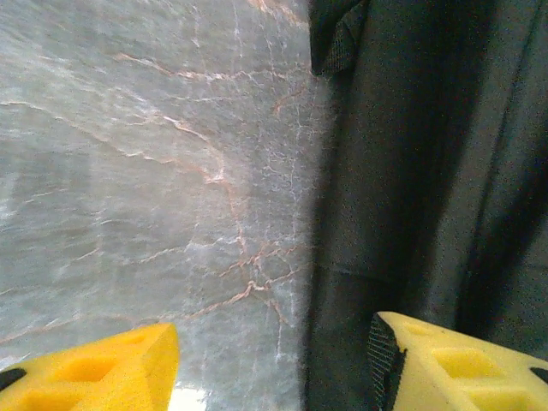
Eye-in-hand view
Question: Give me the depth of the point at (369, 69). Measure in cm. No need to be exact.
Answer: 19 cm

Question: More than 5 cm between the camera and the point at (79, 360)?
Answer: Yes

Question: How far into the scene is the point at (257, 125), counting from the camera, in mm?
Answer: 192 mm

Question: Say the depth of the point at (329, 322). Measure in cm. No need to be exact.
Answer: 21 cm

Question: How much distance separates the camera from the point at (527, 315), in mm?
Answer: 147 mm

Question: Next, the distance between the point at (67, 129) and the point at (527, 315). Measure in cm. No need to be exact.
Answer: 22 cm

